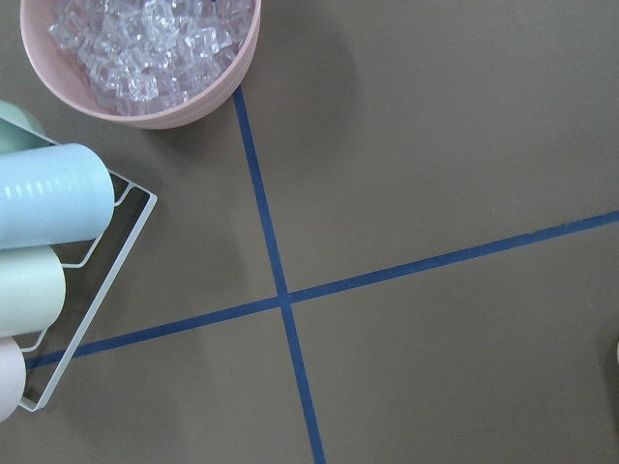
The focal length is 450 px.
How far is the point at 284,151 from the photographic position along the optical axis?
43.4cm

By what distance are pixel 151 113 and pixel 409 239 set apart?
0.839ft

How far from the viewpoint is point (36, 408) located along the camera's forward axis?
414 millimetres

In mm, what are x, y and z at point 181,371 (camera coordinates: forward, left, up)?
(415, 119, -127)

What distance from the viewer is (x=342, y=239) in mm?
421

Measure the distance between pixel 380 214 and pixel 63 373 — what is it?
333mm

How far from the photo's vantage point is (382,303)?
412 mm

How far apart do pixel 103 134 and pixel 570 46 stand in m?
0.46

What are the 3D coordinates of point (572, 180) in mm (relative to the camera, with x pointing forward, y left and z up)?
(415, -242, 50)

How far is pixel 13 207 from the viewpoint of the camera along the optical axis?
0.29 metres

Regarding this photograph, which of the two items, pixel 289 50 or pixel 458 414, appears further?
pixel 289 50

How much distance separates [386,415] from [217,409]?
0.15 meters

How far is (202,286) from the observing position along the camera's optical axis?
42.3cm

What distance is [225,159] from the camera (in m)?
0.44

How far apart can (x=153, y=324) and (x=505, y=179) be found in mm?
355

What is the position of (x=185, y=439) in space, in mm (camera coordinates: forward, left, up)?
(408, 113, -186)

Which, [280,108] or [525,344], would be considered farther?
[280,108]

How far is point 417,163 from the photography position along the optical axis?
425mm

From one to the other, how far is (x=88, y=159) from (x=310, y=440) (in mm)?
298

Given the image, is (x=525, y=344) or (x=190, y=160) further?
(x=190, y=160)

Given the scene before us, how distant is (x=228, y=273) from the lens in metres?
0.42
